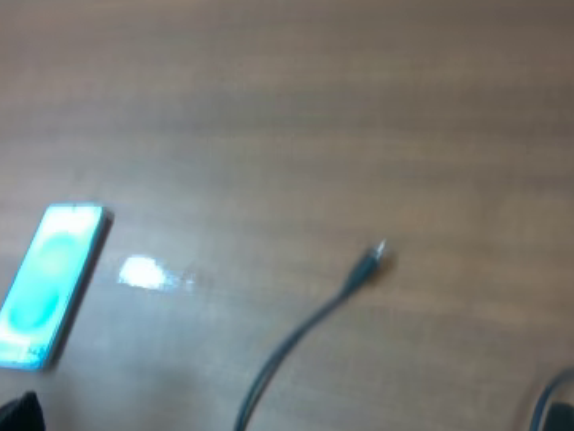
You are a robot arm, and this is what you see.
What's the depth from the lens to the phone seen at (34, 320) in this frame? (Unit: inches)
around 16 inches
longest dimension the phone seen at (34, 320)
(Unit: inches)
around 6 inches
